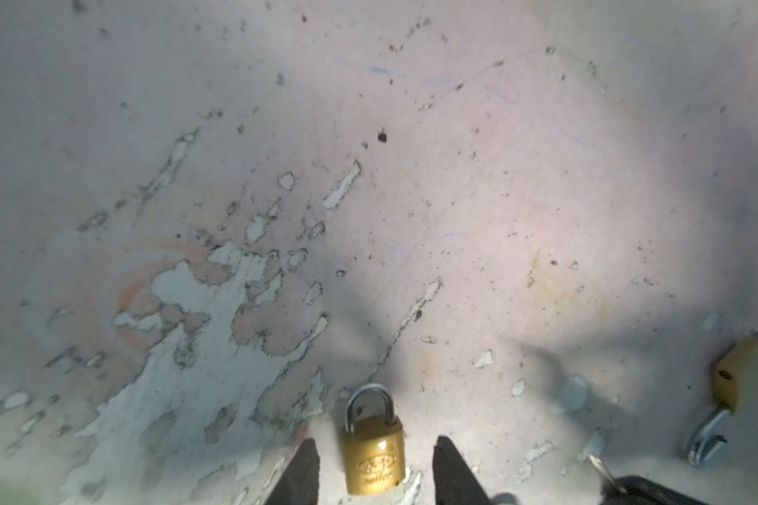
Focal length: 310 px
Edge to edge, how wide is the brass padlock at (374, 437)? Roughly is fine. Tell me briefly.
Probably around 2 cm.
The brass padlock at (374, 437) — depth? Roughly is fine. Tell me briefly.
Estimated at 10 cm.
